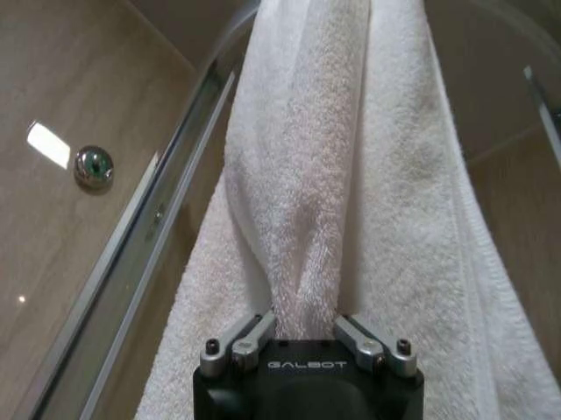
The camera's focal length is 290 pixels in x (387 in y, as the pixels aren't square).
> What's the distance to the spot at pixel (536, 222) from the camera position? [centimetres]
It's about 79.8 cm away.
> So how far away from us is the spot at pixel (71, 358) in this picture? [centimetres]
The camera is 33.5 cm from the spot at pixel (71, 358).
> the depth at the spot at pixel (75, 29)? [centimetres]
Estimated at 85.4 cm.
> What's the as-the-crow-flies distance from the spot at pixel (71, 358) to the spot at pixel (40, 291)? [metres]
About 0.435 m, straight-line.
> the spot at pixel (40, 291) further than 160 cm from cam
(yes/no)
no
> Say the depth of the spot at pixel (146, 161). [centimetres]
88.0 cm, roughly.
